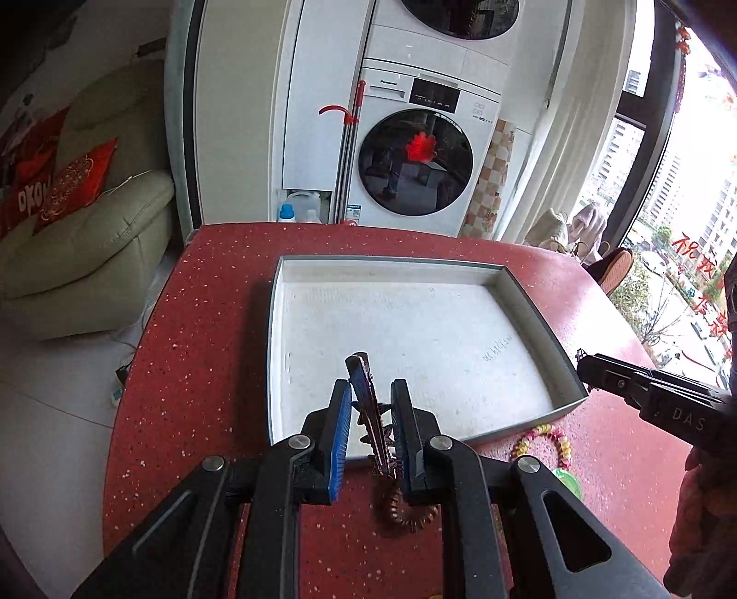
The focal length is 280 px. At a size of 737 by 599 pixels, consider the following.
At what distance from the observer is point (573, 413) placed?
245 millimetres

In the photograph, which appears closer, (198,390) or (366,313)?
(198,390)

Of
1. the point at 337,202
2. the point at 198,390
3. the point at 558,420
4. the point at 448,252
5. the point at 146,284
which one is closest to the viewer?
the point at 198,390

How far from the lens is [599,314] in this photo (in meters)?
0.396

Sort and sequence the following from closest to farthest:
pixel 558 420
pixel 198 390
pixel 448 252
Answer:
pixel 198 390 → pixel 558 420 → pixel 448 252

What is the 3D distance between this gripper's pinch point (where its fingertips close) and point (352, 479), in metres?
0.099

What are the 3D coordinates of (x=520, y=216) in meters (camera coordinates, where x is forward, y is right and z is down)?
(1.152, 0.701, -0.463)

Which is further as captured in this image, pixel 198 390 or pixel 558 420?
pixel 558 420

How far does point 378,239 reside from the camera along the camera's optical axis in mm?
419

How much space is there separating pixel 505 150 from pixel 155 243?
1.500 m

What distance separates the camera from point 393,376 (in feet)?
0.811

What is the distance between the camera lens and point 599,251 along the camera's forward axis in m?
0.835

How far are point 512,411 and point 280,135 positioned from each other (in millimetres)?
1087

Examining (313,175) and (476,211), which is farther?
(476,211)

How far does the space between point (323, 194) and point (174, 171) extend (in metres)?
0.669

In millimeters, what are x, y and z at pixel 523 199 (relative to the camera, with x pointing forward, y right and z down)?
(1109, 710, -539)

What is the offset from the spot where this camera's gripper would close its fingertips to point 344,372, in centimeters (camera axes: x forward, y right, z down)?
(11.2, -2.3, 1.5)

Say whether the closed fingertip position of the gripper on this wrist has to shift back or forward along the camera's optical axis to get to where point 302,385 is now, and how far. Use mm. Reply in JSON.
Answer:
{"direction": "forward", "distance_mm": 97}

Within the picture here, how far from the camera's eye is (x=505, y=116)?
102.3 centimetres

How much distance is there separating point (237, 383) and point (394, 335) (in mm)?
156

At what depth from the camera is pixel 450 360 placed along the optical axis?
270 millimetres

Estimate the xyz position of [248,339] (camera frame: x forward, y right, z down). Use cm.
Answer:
(25.5, -11.9, 2.4)

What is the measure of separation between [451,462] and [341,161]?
99.5cm

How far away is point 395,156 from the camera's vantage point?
1041 millimetres

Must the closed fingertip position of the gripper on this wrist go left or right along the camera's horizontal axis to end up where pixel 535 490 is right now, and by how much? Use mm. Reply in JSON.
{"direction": "right", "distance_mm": 39}

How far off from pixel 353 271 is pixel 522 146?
1.443 m

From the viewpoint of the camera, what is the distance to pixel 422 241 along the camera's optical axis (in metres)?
0.438
